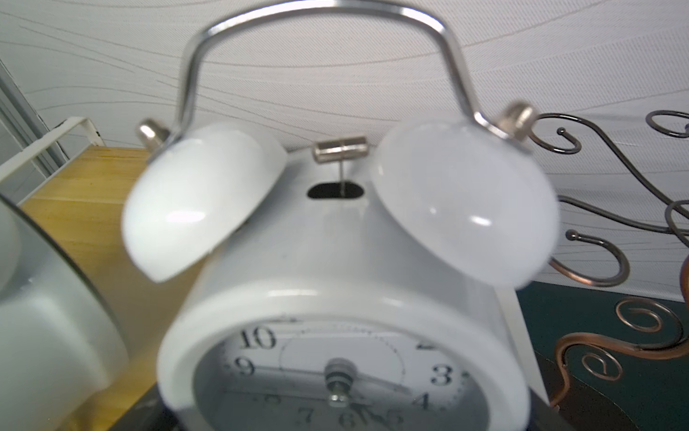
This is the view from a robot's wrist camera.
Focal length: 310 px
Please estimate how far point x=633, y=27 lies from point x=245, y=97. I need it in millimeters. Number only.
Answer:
416
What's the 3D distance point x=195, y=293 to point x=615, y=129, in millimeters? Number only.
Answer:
466
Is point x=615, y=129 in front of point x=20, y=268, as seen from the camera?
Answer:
No
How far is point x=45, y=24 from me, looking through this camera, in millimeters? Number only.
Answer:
372
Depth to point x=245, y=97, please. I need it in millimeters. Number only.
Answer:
402
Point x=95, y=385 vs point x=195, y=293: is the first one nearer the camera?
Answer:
No
